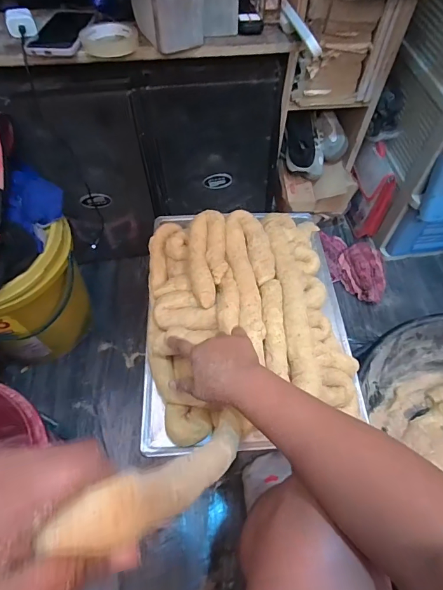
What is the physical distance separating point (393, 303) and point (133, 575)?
2.842 ft

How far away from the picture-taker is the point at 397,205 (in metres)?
0.939

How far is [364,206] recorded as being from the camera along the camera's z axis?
1.017m

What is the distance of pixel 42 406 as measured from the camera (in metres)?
0.801

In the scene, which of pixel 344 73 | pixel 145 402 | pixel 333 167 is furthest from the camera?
pixel 333 167

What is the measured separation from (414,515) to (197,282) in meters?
0.404

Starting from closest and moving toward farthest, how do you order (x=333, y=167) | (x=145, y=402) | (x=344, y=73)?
(x=145, y=402)
(x=344, y=73)
(x=333, y=167)

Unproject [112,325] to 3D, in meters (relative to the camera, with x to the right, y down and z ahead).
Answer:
(-0.281, 0.078, 0.941)

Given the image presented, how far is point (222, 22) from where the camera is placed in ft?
2.033

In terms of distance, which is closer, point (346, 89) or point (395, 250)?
point (346, 89)

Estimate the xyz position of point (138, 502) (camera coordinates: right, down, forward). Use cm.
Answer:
(-4.0, 10.1, 17.9)

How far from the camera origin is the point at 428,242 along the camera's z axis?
0.977 m

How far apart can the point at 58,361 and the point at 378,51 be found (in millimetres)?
966

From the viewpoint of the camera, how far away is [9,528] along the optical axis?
14.9 cm

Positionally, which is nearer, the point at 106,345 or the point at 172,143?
the point at 172,143

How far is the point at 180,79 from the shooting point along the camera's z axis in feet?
2.319

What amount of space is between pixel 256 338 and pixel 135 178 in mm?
506

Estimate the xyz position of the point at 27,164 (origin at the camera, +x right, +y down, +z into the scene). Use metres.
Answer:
(-0.383, -0.259, 0.723)

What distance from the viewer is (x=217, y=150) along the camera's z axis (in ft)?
2.687

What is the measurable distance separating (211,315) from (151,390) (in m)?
0.144

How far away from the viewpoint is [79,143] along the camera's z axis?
2.435 ft

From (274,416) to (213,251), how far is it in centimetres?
32.7

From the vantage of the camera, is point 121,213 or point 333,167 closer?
point 121,213
